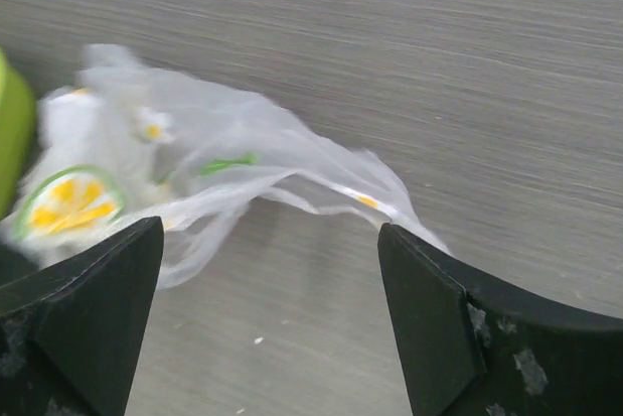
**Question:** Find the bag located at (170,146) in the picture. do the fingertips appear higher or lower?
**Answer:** In the picture, the fingertips appear lower than the bag located at (170,146).

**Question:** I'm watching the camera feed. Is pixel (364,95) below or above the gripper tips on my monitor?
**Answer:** In the image, pixel (364,95) is above the gripper tips.

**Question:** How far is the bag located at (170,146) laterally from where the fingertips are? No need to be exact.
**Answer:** Roughly 7 centimetres left.

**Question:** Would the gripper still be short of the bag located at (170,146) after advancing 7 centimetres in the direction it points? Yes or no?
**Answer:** yes

